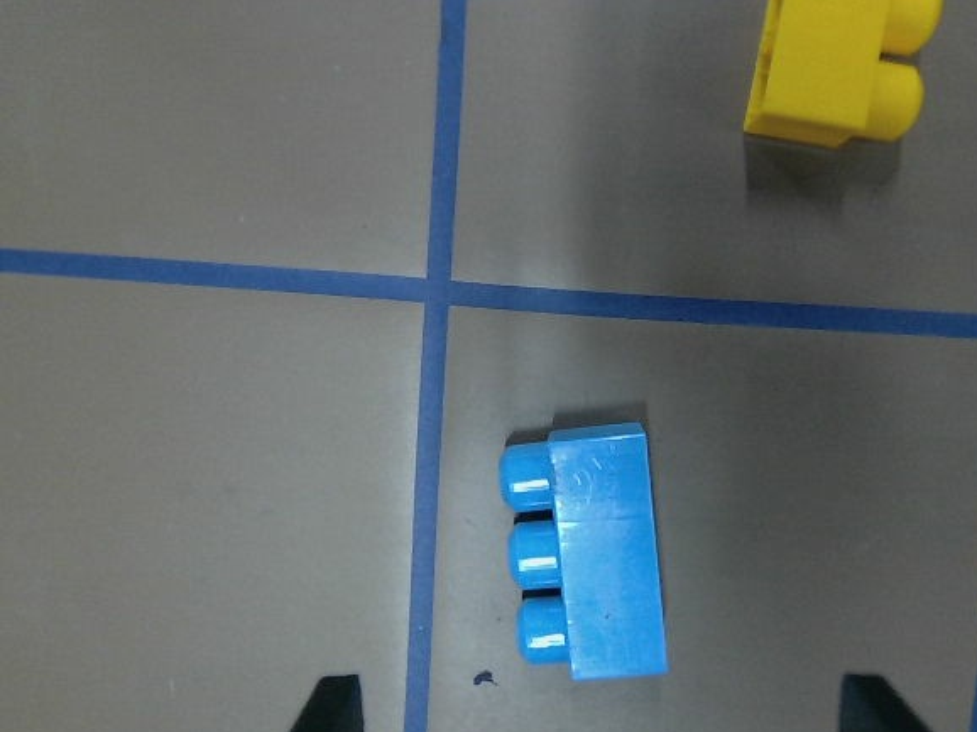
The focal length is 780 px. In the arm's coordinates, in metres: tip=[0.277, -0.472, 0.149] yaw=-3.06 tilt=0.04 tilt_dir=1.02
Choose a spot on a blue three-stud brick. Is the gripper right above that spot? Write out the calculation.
Blue three-stud brick: at (609, 546)
Going straight down, the gripper lands at: (586, 509)
Offset right in the picture ~ 0.009 m
Offset up in the picture ~ -0.015 m
Picture right, in the arm's axes = (cos(yaw), sin(yaw)) = (cos(-3.06), sin(-3.06)) = (-0.997, -0.082)
Picture up, in the arm's axes = (-sin(yaw), cos(yaw)) = (0.082, -0.997)
Move = offset right * picture right + offset up * picture up = 0.009 * (-0.997, -0.082) + (-0.015) * (0.082, -0.997) = (-0.010, 0.014) m
Goal = tip + move = (0.277, -0.472) + (-0.010, 0.014) = (0.267, -0.458) m
Distance to move = sqrt((-0.010)**2 + 0.014**2) = 0.017 m
Lined up (within 0.02 m)? 0.017 < 0.02, so yes
